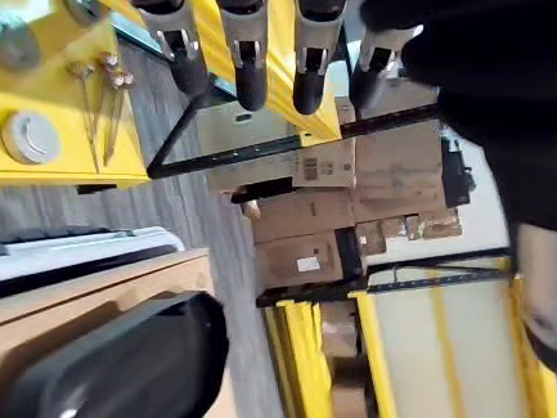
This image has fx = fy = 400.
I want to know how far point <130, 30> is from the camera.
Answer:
From the lens, point <130, 30> is about 124.8 cm away.
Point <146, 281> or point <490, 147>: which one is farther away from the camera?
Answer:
Between point <146, 281> and point <490, 147>, the greater distance from the camera belongs to point <146, 281>.
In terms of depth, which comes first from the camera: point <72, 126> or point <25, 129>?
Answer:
Depth-wise, of point <72, 126> and point <25, 129>, the nearer is point <25, 129>.
